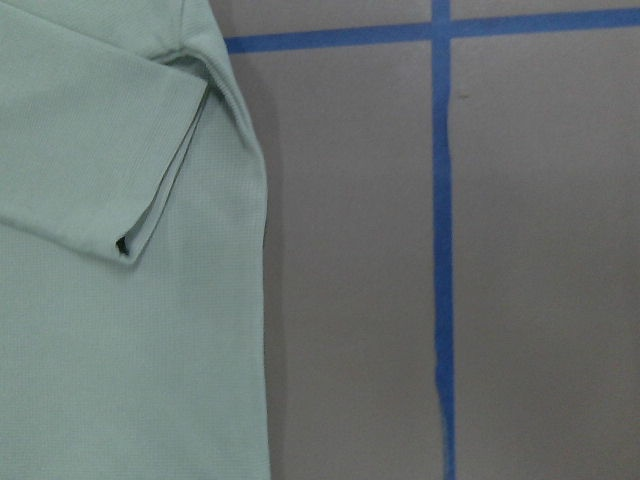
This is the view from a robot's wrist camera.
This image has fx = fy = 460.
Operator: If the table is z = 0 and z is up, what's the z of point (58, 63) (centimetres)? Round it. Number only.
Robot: 0
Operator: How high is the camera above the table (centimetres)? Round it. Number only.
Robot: 25
